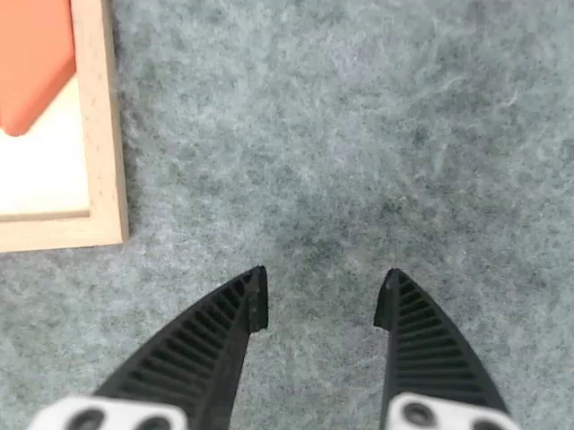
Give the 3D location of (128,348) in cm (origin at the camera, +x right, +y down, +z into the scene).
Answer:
(-6.0, 4.8, 14.5)

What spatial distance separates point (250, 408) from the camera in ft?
0.490

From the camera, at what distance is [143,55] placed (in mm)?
140

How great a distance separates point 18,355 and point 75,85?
96 mm

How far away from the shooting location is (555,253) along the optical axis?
15.9 centimetres

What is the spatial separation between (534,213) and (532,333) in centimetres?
4.7

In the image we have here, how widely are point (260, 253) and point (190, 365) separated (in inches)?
2.46

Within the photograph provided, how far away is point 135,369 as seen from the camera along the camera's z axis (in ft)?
0.275

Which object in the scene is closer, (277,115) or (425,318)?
(425,318)

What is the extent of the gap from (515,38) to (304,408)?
6.25 inches

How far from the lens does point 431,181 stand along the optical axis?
0.500 ft

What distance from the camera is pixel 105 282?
143 millimetres

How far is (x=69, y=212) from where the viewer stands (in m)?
0.139

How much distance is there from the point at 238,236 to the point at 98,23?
0.273ft

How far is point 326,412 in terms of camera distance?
0.151 m

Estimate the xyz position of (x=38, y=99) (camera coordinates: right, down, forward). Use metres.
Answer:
(-0.084, -0.038, 0.132)

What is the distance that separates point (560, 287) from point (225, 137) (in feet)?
0.466

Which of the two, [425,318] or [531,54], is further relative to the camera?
[531,54]

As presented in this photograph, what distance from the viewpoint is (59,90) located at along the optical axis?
0.136 metres

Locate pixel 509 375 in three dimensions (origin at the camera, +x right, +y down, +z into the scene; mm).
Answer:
(84, 63, 159)
